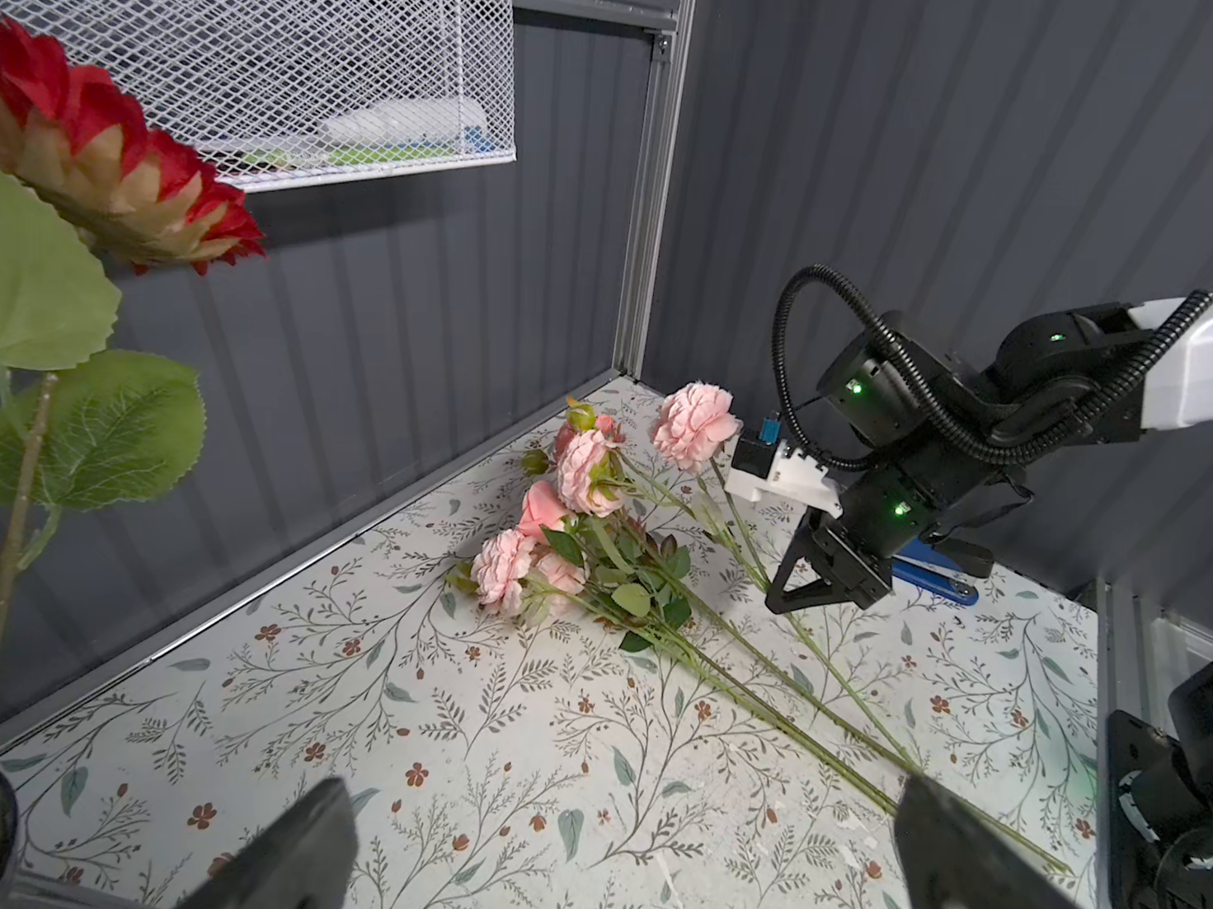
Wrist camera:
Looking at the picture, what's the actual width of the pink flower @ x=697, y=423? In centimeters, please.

roughly 7.2 cm

